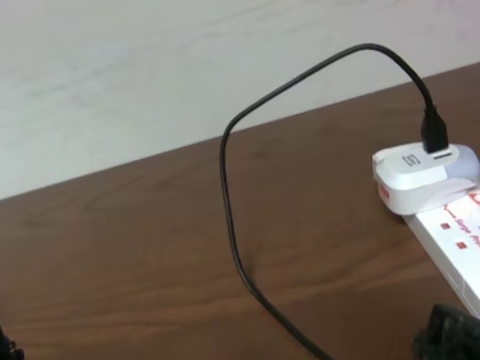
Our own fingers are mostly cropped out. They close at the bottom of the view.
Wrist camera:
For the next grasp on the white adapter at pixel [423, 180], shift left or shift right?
right
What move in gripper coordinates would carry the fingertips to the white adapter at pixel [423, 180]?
15.7 cm right, 4.2 cm down and 20.9 cm forward
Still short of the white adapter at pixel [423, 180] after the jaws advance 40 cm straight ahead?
no
